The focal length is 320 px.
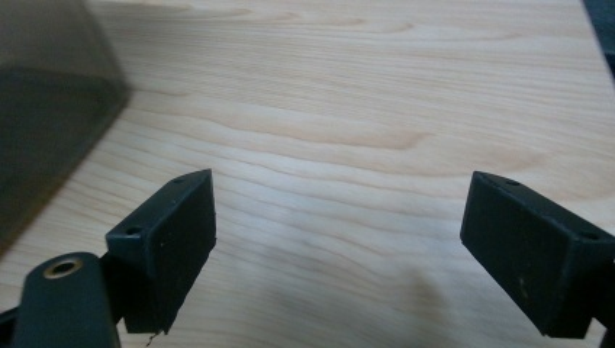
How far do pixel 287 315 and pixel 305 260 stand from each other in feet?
0.068

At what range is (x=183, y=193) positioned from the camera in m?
0.077

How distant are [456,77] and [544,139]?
2.17 inches

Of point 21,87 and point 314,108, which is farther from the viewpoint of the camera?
point 21,87

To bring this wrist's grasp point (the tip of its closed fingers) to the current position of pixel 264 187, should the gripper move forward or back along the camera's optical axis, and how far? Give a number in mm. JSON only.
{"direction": "forward", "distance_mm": 29}

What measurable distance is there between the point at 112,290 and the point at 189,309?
56mm

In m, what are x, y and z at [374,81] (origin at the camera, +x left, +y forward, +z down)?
(-0.038, 0.178, -0.052)

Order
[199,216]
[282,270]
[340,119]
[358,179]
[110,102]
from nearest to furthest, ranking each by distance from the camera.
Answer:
[199,216]
[282,270]
[358,179]
[340,119]
[110,102]

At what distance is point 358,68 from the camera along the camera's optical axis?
0.185 m

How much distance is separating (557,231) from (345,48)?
0.164 m

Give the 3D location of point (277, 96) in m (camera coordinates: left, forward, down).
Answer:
(0.016, 0.176, -0.043)

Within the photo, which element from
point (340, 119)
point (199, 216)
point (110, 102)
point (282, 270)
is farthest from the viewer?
point (110, 102)

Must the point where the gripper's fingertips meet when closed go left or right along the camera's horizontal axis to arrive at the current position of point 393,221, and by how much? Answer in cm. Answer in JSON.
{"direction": "right", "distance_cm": 2.6}

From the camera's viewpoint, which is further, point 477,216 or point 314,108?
point 314,108

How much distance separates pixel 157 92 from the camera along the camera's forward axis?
0.186 m

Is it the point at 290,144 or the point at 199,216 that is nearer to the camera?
the point at 199,216

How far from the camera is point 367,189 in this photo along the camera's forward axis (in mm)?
137

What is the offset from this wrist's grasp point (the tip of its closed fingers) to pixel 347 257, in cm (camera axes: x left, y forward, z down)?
(-0.7, 0.8, 2.5)

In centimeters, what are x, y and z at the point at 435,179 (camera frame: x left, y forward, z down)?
(-5.7, 13.8, 0.2)

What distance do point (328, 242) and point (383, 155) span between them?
0.165 feet

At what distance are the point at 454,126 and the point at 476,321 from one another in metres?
0.089

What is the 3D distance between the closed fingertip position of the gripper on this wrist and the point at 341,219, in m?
0.022

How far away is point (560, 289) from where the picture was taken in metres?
0.063

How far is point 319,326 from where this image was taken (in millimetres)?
107

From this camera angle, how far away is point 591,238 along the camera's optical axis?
0.200 feet

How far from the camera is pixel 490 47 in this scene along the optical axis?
0.618ft

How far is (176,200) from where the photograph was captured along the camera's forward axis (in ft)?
0.243
